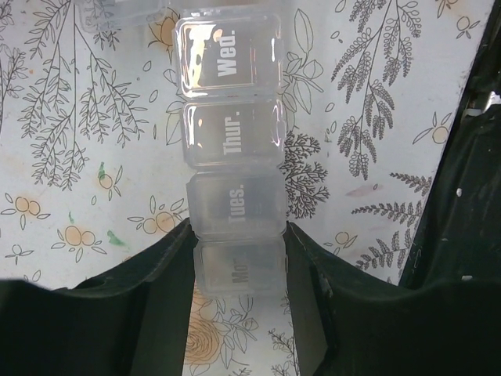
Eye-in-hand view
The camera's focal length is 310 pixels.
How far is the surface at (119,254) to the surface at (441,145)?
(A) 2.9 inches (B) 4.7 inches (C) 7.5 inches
C
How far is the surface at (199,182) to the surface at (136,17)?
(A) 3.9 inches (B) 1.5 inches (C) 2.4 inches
A
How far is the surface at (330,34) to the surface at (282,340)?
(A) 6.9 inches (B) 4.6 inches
A
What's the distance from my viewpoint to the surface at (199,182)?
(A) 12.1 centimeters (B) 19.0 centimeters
A
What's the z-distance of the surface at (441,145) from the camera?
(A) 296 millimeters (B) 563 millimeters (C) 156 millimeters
C
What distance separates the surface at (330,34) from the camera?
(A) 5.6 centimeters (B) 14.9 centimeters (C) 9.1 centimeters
B
